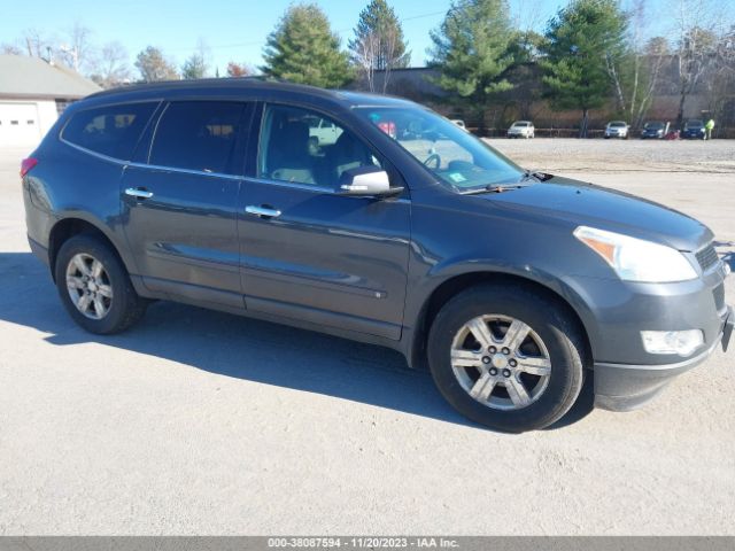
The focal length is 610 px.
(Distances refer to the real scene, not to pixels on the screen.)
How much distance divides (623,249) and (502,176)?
1.21m

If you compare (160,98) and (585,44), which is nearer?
(160,98)

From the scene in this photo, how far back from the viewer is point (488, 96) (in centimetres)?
5878

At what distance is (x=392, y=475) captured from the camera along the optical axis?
116 inches

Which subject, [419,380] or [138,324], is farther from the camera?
[138,324]

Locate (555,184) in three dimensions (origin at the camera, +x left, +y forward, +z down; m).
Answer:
(-1.25, 4.01, -0.61)

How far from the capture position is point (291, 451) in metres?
3.15

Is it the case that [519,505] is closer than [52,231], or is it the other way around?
[519,505]

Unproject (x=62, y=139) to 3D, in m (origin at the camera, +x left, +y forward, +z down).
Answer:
(2.45, 4.86, -1.09)

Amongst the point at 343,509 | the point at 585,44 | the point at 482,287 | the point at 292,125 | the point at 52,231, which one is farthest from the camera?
the point at 585,44

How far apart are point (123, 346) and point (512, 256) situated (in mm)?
3051

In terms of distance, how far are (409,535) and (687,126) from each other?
5573cm

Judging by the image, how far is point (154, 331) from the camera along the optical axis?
16.1 feet

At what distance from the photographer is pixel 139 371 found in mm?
4109

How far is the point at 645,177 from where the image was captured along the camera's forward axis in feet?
56.0

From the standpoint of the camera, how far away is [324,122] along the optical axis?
12.4ft

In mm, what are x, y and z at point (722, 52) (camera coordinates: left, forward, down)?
(-31817, 54156, -19995)

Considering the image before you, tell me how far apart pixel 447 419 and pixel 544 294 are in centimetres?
92

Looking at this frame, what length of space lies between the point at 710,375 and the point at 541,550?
2.15 meters

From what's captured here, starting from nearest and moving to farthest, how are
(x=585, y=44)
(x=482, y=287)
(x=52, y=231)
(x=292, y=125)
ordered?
(x=482, y=287)
(x=292, y=125)
(x=52, y=231)
(x=585, y=44)

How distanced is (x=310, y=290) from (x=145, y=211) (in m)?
1.43

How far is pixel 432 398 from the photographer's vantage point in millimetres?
3725

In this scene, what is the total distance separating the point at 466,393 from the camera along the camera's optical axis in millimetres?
3377
